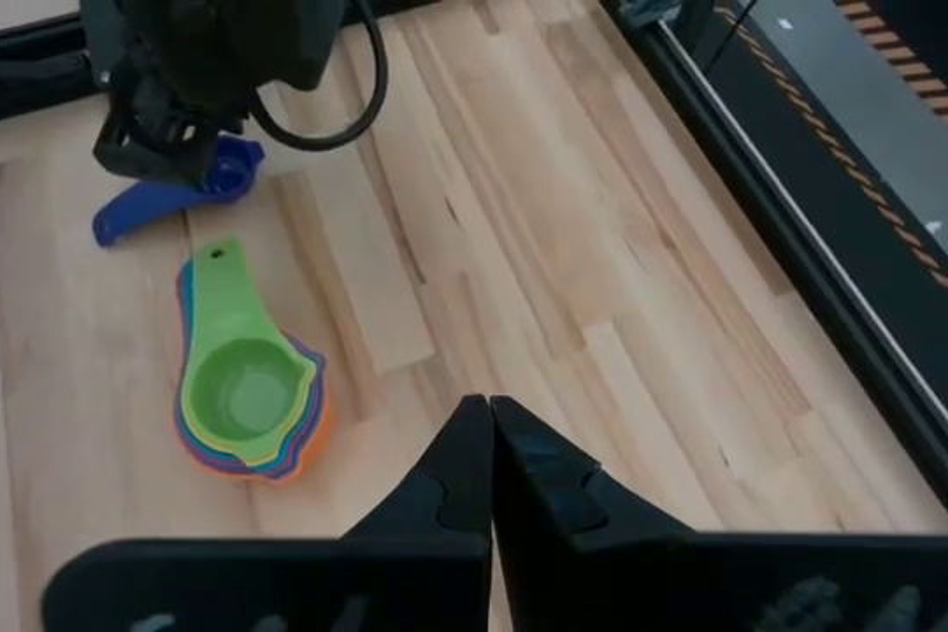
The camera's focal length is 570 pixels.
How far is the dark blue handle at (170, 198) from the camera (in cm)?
40.2
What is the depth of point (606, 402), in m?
0.366
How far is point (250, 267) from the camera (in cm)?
40.2
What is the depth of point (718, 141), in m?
0.425
